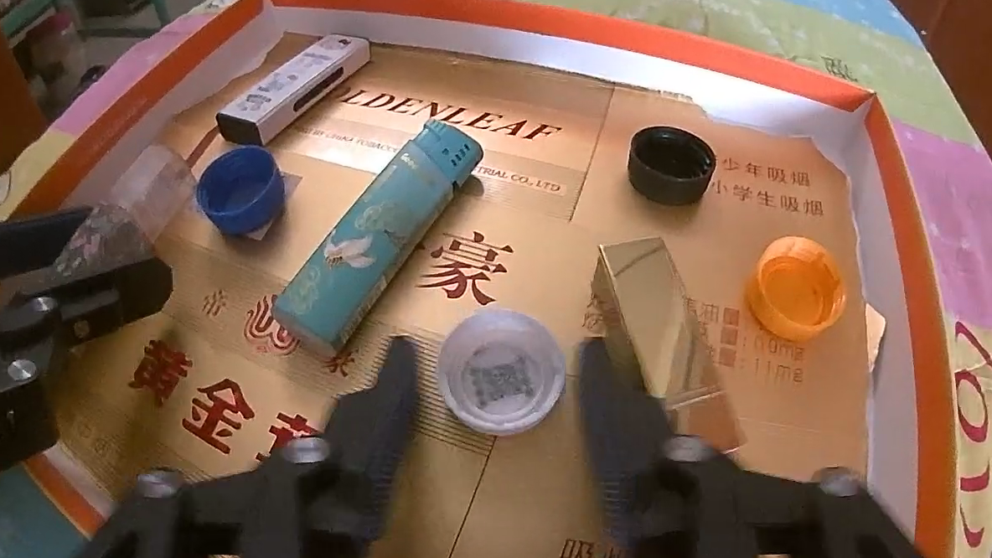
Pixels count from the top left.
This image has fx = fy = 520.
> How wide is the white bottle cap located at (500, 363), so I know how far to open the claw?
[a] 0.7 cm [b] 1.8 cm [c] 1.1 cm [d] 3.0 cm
d
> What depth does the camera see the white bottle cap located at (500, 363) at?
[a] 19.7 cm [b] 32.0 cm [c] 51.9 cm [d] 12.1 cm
d
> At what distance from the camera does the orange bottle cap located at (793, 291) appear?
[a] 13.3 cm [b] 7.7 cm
a
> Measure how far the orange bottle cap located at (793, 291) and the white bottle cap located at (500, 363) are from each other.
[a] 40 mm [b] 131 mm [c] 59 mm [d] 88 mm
d
